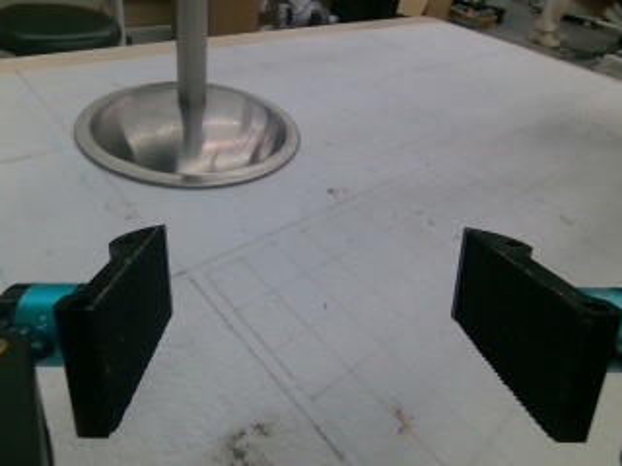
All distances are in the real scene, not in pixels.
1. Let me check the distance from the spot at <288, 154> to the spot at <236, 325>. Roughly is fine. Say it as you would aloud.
Fourteen centimetres
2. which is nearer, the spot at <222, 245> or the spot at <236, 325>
The spot at <236, 325>
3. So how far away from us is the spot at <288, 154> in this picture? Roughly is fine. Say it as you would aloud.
Twenty-eight centimetres
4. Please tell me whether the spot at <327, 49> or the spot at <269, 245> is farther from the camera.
The spot at <327, 49>
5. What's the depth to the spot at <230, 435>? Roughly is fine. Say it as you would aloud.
Fourteen centimetres
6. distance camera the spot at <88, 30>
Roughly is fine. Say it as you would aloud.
Ninety-eight centimetres
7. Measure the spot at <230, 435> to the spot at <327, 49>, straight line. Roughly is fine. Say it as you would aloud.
Forty-four centimetres
